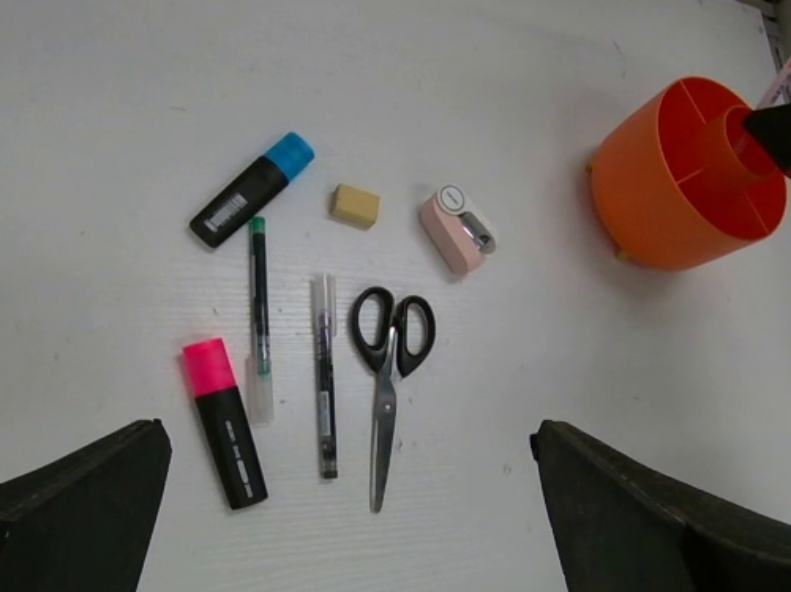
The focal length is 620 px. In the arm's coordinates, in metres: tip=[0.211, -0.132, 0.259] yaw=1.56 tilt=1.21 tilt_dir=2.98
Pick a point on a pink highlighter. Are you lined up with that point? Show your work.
Pink highlighter: at (224, 425)
Where the gripper would land if lowered straight down: (207, 504)
Offset right in the picture ≈ 0.006 m
Offset up in the picture ≈ 0.046 m
Picture right, in the arm's axes = (cos(yaw), sin(yaw)) = (cos(1.56), sin(1.56)) = (0.011, 1.000)
Picture up, in the arm's axes = (-sin(yaw), cos(yaw)) = (-1.000, 0.011)
Move = offset right × picture right + offset up × picture up = 0.006 × (0.011, 1.000) + 0.046 × (-1.000, 0.011) = (-0.046, 0.007) m
New position = tip + move = (0.211, -0.132) + (-0.046, 0.007) = (0.165, -0.125) m
Distance to move = √((-0.046)² + 0.007²) = 0.047 m
Lined up (within 0.02 m)? 0.047 ≥ 0.02, so no
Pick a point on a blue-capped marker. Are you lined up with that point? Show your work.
Blue-capped marker: at (253, 191)
Where the gripper would land if lowered straight down: (207, 504)
Offset right in the picture ≈ 0.013 m
Offset up in the picture ≈ 0.205 m
Picture right, in the arm's axes = (cos(yaw), sin(yaw)) = (cos(1.56), sin(1.56)) = (0.011, 1.000)
Picture up, in the arm's axes = (-sin(yaw), cos(yaw)) = (-1.000, 0.011)
Move = offset right × picture right + offset up × picture up = 0.013 × (0.011, 1.000) + 0.205 × (-1.000, 0.011) = (-0.205, 0.015) m
New position = tip + move = (0.211, -0.132) + (-0.205, 0.015) = (0.006, -0.117) m
Distance to move = √((-0.205)² + 0.015²) = 0.206 m
Lined up (within 0.02 m)? 0.206 ≥ 0.02, so no
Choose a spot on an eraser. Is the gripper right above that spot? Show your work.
Eraser: at (352, 207)
Where the gripper would land if lowered straight down: (207, 504)
Offset right in the picture ≈ 0.086 m
Offset up in the picture ≈ 0.212 m
Picture right, in the arm's axes = (cos(yaw), sin(yaw)) = (cos(1.56), sin(1.56)) = (0.011, 1.000)
Picture up, in the arm's axes = (-sin(yaw), cos(yaw)) = (-1.000, 0.011)
Move = offset right × picture right + offset up × picture up = 0.086 × (0.011, 1.000) + 0.212 × (-1.000, 0.011) = (-0.211, 0.088) m
New position = tip + move = (0.211, -0.132) + (-0.211, 0.088) = (0.000, -0.044) m
Distance to move = √((-0.211)² + 0.088²) = 0.229 m
Lined up (within 0.02 m)? 0.229 ≥ 0.02, so no
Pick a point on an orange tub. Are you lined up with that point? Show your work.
Orange tub: at (663, 185)
Where the gripper would land if lowered straight down: (207, 504)
Offset right in the picture ≈ 0.313 m
Offset up in the picture ≈ 0.241 m
Picture right, in the arm's axes = (cos(yaw), sin(yaw)) = (cos(1.56), sin(1.56)) = (0.011, 1.000)
Picture up, in the arm's axes = (-sin(yaw), cos(yaw)) = (-1.000, 0.011)
Move = offset right × picture right + offset up × picture up = 0.313 × (0.011, 1.000) + 0.241 × (-1.000, 0.011) = (-0.238, 0.316) m
New position = tip + move = (0.211, -0.132) + (-0.238, 0.316) = (-0.027, 0.184) m
Distance to move = √((-0.238)² + 0.316²) = 0.396 m
Lined up (within 0.02 m)? 0.396 ≥ 0.02, so no
